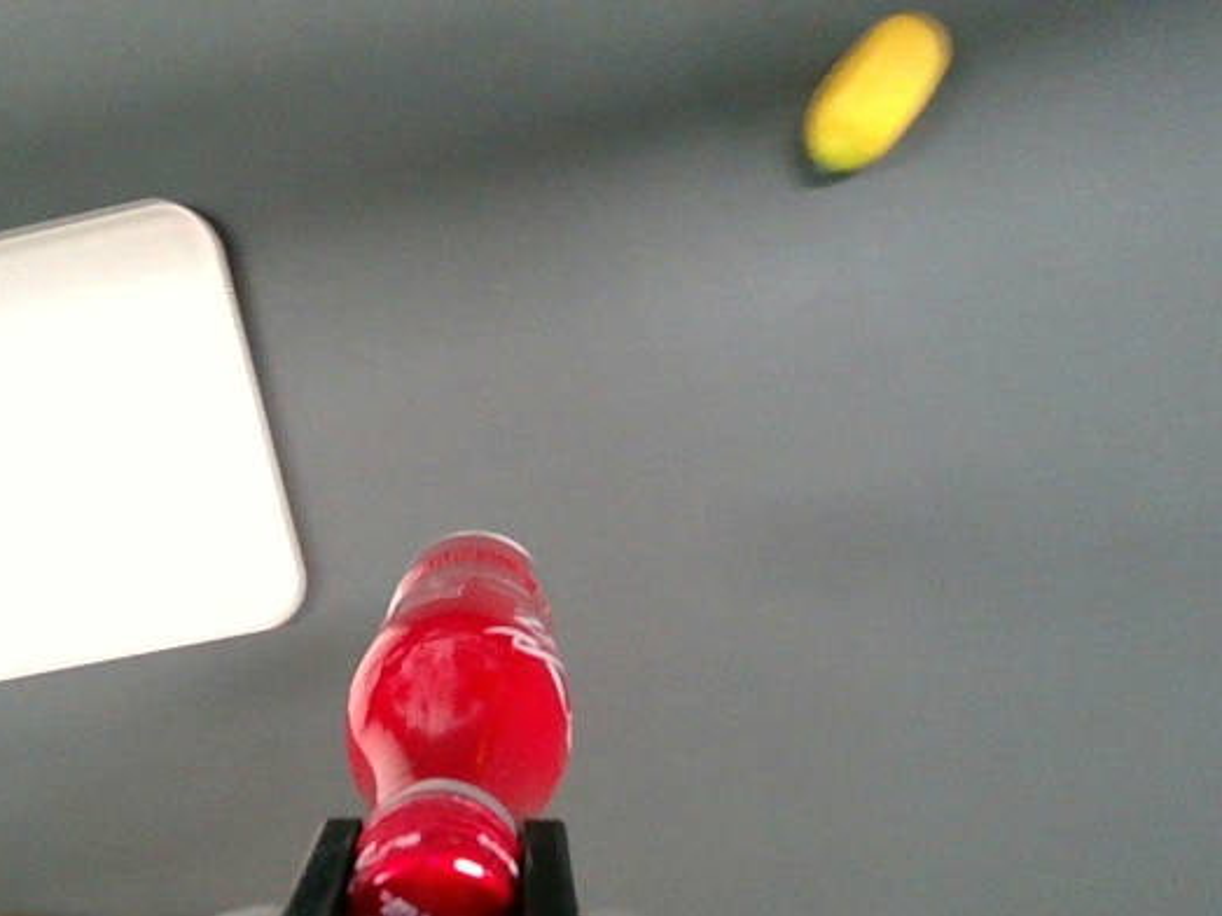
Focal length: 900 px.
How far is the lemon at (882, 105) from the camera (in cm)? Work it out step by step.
Real size ≈ 5.1 cm
Edges: (835, 65), (910, 129)
Size in the image = sqrt((910 - 835)^2 + (129 - 65)^2) = 99 px
Depth = focal length * real size / size in the image = 900 * 5.1 / 99 = 46.4 cm
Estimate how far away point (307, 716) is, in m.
0.58
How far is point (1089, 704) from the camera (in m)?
0.58
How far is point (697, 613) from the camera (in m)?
0.57
